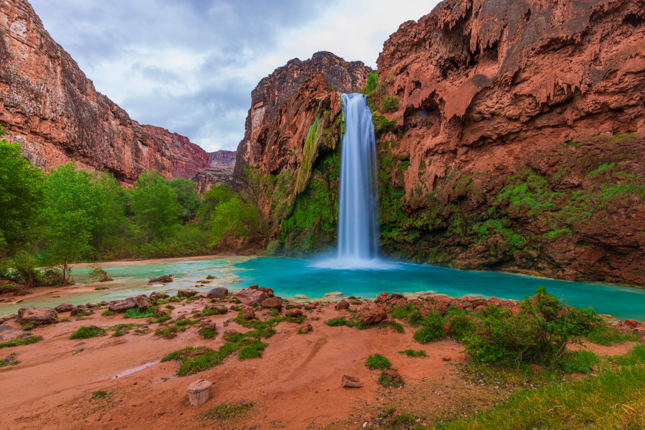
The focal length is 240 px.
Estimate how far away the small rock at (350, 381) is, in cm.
357.8
